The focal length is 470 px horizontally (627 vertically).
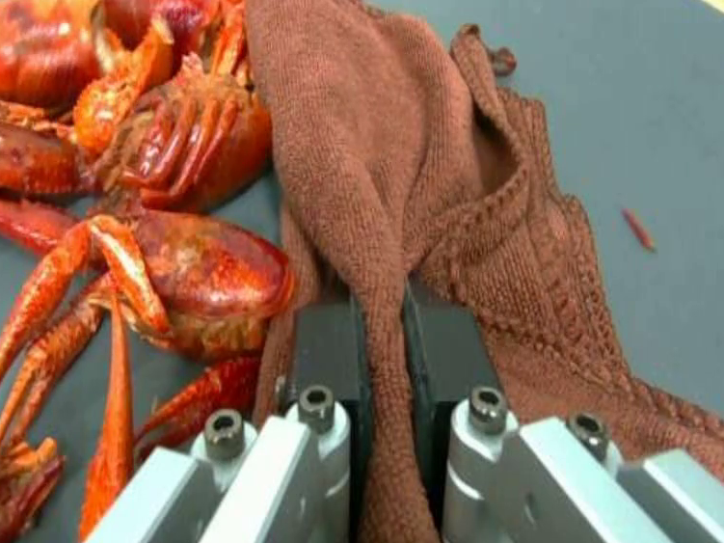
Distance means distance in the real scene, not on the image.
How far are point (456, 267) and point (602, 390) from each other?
0.169 ft

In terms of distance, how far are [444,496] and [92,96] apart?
0.144 metres

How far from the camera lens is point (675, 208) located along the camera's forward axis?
20.1 centimetres

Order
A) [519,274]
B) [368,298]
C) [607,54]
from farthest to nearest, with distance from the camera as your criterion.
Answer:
[607,54] > [519,274] > [368,298]

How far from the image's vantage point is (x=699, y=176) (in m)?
0.214

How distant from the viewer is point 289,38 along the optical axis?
0.509 feet

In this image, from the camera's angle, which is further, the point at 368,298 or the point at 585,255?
the point at 585,255

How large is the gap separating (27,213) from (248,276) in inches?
2.83

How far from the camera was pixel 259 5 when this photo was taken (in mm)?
162

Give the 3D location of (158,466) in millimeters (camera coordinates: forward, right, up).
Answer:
(73, -33, -24)

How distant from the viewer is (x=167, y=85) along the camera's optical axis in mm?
155

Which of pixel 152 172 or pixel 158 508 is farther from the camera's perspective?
pixel 152 172

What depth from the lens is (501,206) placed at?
0.515 feet

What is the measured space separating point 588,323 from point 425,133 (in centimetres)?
7.0

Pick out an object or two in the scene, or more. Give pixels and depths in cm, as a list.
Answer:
- shrimp [114,182]: 14.5 cm

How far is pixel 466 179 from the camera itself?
156mm

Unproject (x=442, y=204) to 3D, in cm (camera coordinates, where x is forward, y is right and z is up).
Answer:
(15.0, 2.5, 1.5)

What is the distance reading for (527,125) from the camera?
0.193 metres
